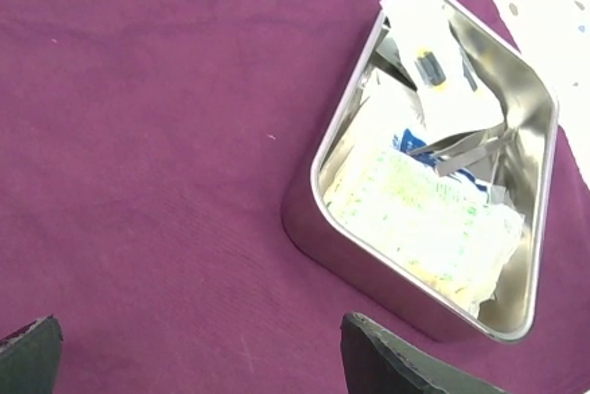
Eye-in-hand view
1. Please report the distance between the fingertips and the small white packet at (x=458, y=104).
About 0.312 m.
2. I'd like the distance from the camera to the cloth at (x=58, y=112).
0.268 m.
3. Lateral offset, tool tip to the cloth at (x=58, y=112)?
Probably 0.079 m left.
